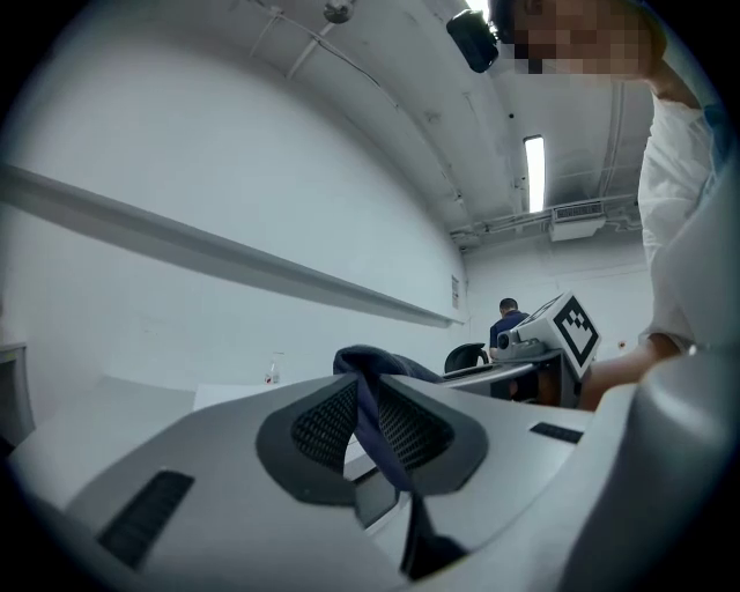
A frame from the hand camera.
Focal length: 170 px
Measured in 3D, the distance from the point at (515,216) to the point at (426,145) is 2.03 m.
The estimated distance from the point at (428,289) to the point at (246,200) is 1.86 m.
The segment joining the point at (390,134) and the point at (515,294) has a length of 3.20 m.
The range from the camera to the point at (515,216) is 2.27 m.
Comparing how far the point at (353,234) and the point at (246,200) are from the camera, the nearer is the point at (246,200).
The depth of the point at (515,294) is 2.65 m.
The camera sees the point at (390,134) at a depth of 1.49 m.
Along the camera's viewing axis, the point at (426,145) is 1.46 m out.
